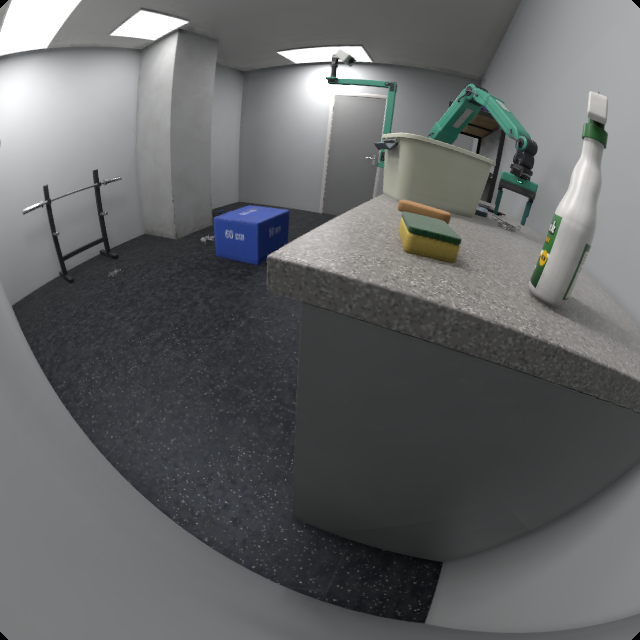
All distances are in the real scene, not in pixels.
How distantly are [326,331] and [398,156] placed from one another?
1.744ft

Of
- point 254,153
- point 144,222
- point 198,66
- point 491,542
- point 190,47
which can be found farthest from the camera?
point 254,153

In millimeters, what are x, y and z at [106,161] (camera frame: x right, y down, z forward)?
(-2478, -1840, 2035)

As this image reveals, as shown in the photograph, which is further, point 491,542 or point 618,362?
point 491,542

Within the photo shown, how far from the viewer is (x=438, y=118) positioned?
8.966 ft

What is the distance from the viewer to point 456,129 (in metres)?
0.78

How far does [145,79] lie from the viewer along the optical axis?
5.754 ft

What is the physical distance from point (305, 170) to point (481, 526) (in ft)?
15.04

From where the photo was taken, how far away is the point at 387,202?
582 mm

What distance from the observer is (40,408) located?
22.0cm

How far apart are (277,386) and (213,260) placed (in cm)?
162.9

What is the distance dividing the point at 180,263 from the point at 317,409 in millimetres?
2438

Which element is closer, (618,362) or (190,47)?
(618,362)

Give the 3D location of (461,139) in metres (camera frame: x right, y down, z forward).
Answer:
(1.952, -2.491, 2.768)

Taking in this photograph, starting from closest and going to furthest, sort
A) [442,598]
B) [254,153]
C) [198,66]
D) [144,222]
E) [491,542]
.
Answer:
[491,542], [442,598], [198,66], [144,222], [254,153]

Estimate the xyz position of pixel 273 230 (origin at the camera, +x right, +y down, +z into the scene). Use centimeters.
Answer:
(-43.2, -83.1, 238.2)

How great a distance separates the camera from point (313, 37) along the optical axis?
1.92 m

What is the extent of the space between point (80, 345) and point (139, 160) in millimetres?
2529

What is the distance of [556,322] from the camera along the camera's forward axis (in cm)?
20.3

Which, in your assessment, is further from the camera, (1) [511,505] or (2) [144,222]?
(2) [144,222]

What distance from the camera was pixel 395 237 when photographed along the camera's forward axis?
33.7 cm

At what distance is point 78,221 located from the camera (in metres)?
2.02

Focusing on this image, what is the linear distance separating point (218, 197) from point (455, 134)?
4284 mm
